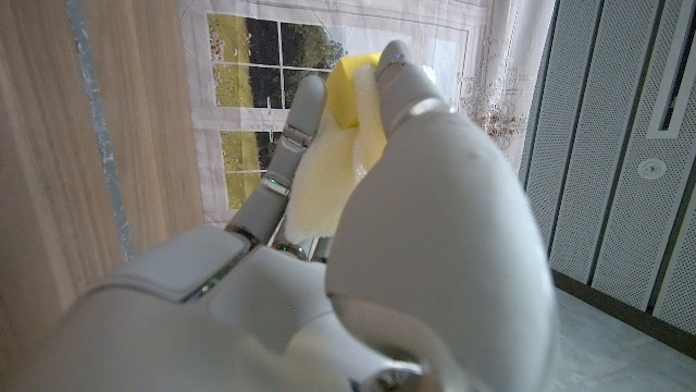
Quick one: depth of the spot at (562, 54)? 116.9cm
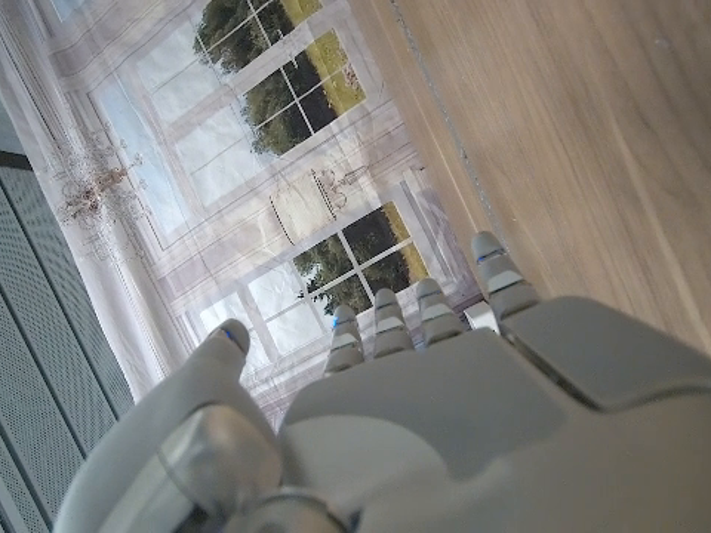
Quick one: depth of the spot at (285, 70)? 68.3cm
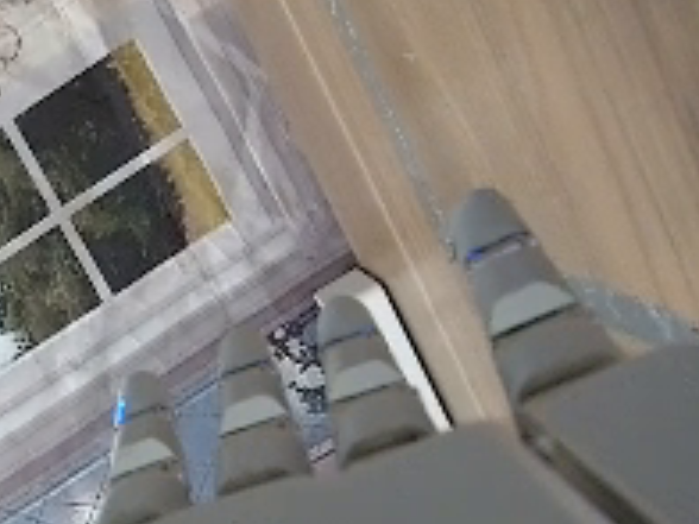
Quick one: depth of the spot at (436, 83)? 36.3cm
